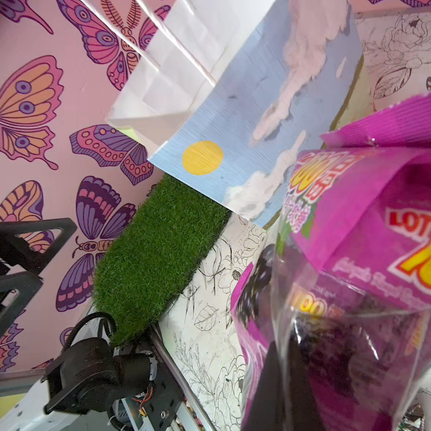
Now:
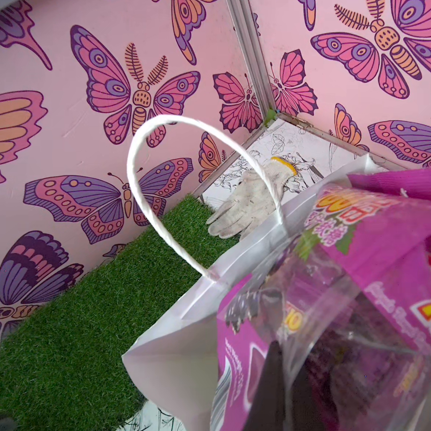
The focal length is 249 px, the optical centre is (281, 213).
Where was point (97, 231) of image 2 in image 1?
[134, 173]
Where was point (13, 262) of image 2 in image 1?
[83, 203]
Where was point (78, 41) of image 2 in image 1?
[63, 2]
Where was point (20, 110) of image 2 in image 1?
[45, 74]
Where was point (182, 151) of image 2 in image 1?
hidden
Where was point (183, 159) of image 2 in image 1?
hidden
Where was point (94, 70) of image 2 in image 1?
[83, 25]
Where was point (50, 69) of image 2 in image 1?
[52, 33]
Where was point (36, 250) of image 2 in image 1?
[95, 193]
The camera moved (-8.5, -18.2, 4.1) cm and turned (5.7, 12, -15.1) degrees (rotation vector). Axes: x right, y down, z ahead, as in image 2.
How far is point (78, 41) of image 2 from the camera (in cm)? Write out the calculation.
Same point in image 1: (63, 2)
Lens distortion: small, but non-square pixels can throw off triangulation
Estimated depth ≈ 36.6 cm
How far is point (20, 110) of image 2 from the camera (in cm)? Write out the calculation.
Same point in image 1: (45, 74)
Lens distortion: small, but non-square pixels can throw off triangulation
Estimated depth ≈ 35.5 cm
